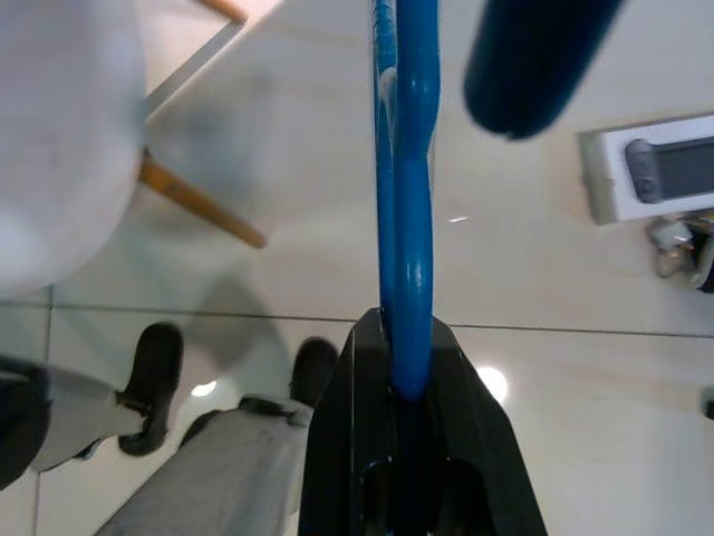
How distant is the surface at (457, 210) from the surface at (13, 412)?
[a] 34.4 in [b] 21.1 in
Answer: b
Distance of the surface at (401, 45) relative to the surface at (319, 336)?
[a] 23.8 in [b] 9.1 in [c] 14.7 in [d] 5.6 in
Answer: a
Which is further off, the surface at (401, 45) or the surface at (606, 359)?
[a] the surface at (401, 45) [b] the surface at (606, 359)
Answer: b
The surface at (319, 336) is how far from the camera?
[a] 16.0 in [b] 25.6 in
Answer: b
